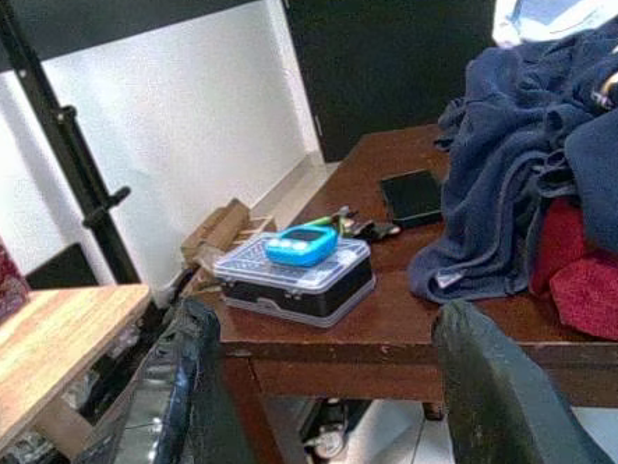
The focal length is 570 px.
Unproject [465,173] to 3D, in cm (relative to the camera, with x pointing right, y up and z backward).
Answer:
(13.0, 4.9, -49.3)

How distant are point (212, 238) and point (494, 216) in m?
1.546

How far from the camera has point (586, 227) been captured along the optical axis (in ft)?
1.239

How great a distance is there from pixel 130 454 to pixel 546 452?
0.049 meters

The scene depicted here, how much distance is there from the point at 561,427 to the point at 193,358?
0.163 feet

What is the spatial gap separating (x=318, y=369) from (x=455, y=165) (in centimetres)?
21.3

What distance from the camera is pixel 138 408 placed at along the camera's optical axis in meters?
0.071

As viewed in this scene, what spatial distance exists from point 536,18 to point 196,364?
0.615m

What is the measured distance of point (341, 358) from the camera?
48.5cm

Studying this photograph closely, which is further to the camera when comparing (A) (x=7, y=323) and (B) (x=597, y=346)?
(A) (x=7, y=323)

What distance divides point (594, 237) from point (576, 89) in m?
0.126

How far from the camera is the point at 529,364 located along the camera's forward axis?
8.0cm

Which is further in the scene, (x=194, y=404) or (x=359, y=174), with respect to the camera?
(x=359, y=174)

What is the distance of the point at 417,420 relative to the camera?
127.7 centimetres

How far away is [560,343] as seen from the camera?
1.309 ft

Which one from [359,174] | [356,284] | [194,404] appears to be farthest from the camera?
[359,174]

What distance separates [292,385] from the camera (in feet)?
1.742

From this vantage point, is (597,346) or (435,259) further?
(435,259)

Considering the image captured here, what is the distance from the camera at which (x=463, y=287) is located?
0.479m

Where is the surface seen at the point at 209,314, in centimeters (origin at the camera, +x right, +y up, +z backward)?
(-1.7, -1.4, -9.8)

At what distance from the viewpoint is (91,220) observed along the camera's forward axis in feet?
4.780

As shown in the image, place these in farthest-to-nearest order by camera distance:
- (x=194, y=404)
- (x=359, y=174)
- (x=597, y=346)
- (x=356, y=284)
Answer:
(x=359, y=174), (x=356, y=284), (x=597, y=346), (x=194, y=404)

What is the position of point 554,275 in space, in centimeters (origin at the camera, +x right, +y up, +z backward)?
(17.5, -3.1, -41.9)
